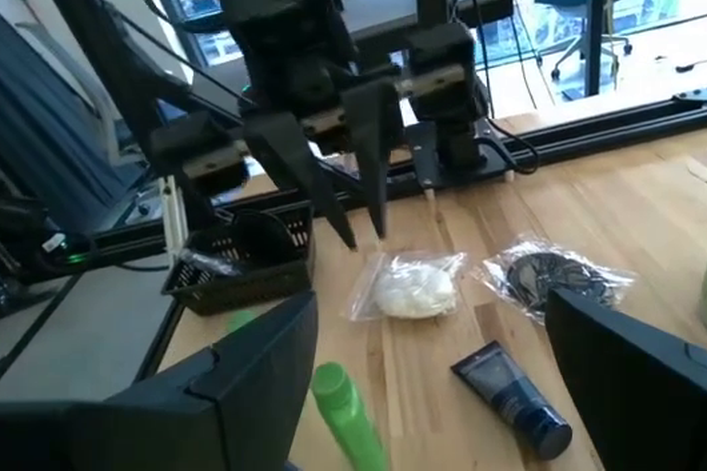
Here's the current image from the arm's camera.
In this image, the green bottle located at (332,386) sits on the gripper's left.
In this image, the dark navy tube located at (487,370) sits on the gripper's right.
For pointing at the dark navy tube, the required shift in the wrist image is down.
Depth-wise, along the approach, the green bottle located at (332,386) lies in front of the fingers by 0.105m.
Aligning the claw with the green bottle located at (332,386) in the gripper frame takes 0.049m to the left and 0.115m down.
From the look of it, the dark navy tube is 0.333m from the camera.
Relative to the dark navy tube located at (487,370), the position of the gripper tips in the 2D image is higher.
